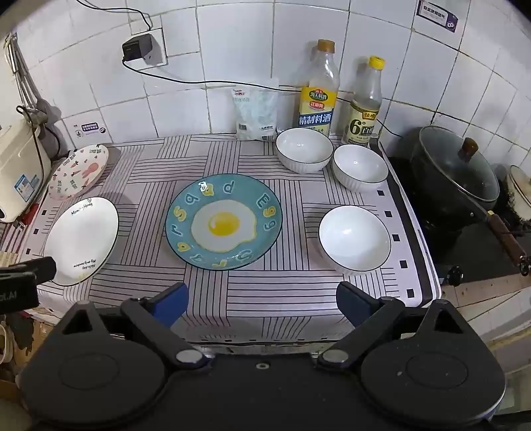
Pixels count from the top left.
Input: What's the length of the vector from the carrot-print plate at pixel (83, 166) to the yellow label at pixel (318, 102)? Use a full sentence.
Output: Going straight from the carrot-print plate at pixel (83, 166) to the yellow label at pixel (318, 102) covers 61.8 cm.
Input: between the yellow label at pixel (318, 102) and the carrot-print plate at pixel (83, 166) which is further from camera
Use a full sentence.
Output: Of the yellow label at pixel (318, 102) and the carrot-print plate at pixel (83, 166), the one sitting further away is the carrot-print plate.
Input: Determine the physical width of the white bowl at pixel (303, 150). Use a full sentence.
Output: To grasp the white bowl at pixel (303, 150), the gripper must open about 11.9 cm.
